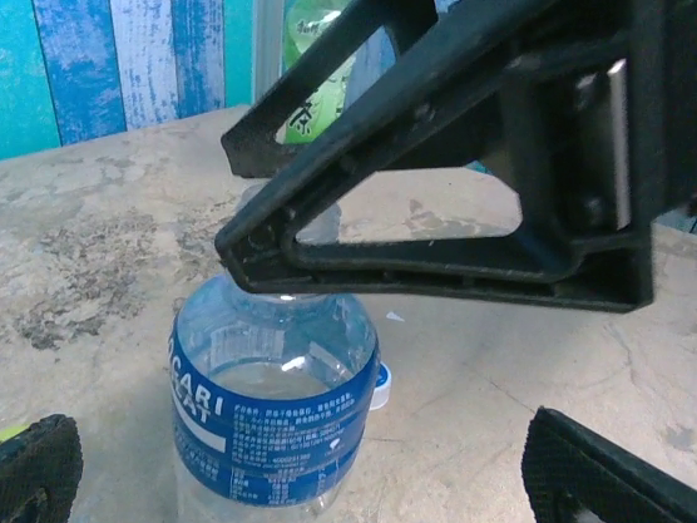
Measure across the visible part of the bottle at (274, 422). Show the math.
Physical size ≈ 5.6 cm
Endpoints: (174, 422), (364, 422)
Size in the image = 364 - 174 = 190 px
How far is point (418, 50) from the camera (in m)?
0.080
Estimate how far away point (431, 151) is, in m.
0.160
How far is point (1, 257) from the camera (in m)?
0.377
